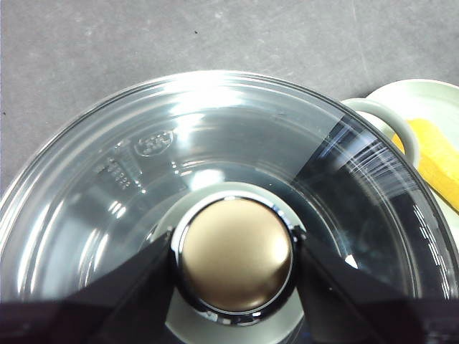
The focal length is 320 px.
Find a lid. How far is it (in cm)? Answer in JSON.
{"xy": [174, 136], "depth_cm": 21.9}
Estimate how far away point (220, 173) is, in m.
0.231
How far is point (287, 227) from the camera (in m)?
0.114
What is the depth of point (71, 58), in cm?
37.7
